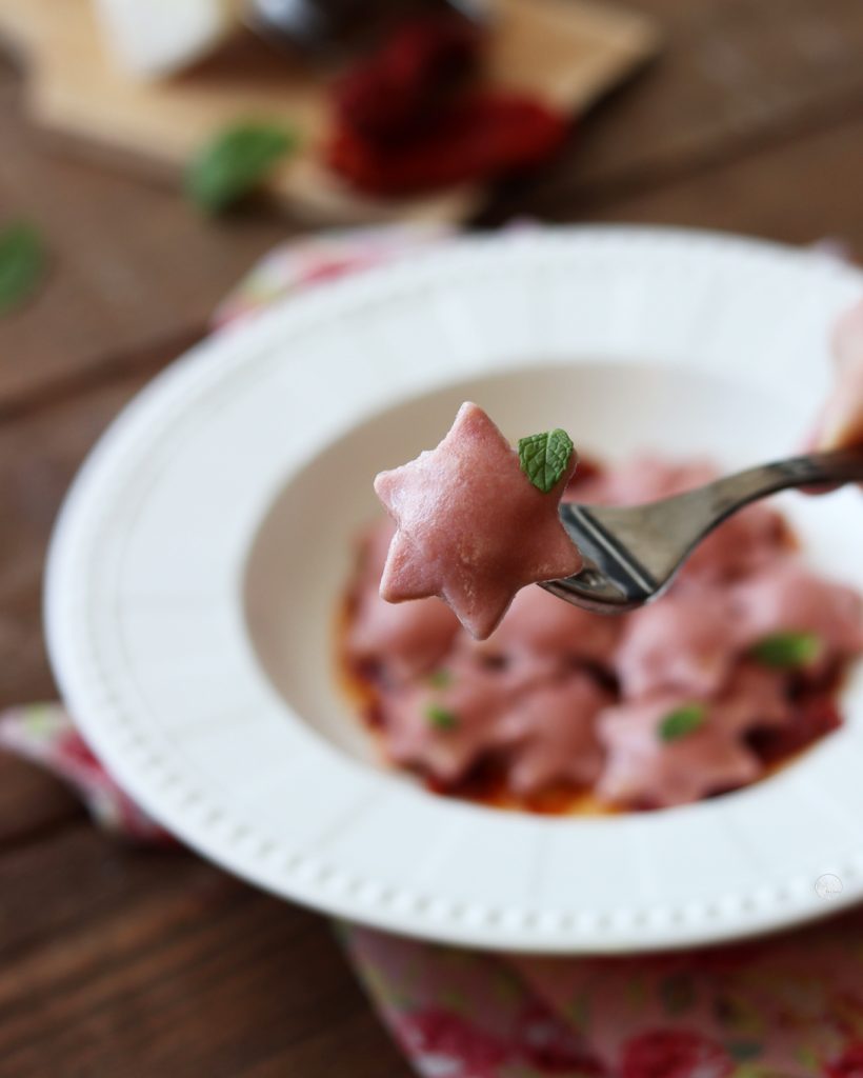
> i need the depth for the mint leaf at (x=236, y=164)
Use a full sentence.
The depth of the mint leaf at (x=236, y=164) is 79 centimetres.
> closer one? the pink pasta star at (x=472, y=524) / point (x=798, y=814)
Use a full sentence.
Of the pink pasta star at (x=472, y=524) and point (x=798, y=814), the camera is closer to the pink pasta star at (x=472, y=524).
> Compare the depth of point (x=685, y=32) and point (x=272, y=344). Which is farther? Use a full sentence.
Of the two, point (x=685, y=32) and point (x=272, y=344), the farther is point (x=685, y=32).
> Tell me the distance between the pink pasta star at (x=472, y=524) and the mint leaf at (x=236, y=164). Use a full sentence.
A straight line from the pink pasta star at (x=472, y=524) to the mint leaf at (x=236, y=164) would be 44 centimetres long.
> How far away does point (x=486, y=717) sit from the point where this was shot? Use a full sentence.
Looking through the camera, point (x=486, y=717) is about 54 centimetres away.
